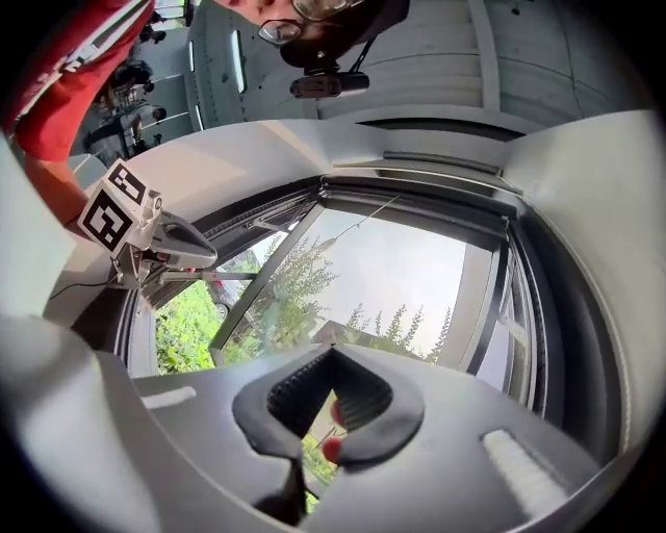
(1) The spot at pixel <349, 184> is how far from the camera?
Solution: 56.1 centimetres
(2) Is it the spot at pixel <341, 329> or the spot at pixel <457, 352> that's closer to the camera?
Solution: The spot at pixel <457, 352>
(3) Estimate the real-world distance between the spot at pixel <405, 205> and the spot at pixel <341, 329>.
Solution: 41.0 centimetres
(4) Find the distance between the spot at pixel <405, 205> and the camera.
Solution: 44.5 centimetres
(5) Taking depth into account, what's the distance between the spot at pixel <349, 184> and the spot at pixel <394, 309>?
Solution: 47.0 centimetres
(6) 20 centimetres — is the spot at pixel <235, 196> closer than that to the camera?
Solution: Nope
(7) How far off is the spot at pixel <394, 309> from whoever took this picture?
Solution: 37.3 centimetres
